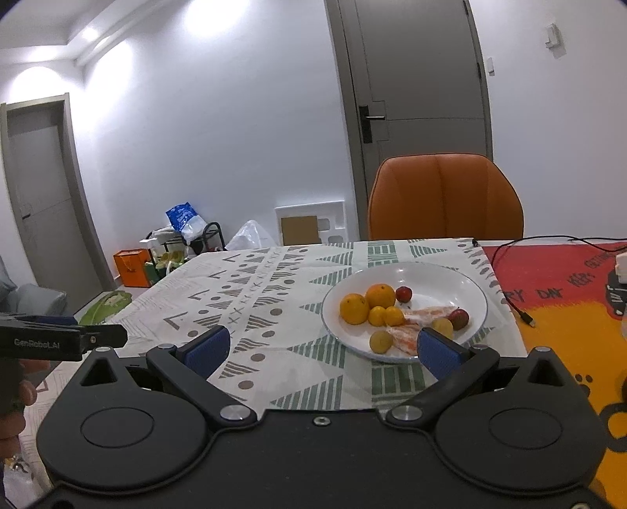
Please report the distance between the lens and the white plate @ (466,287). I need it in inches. ~14.3 in
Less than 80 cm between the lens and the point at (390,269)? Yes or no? yes
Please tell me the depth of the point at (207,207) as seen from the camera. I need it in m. ~2.058 m
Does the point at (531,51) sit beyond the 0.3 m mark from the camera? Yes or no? yes
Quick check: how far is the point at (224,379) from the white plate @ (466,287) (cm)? ~33.4 cm
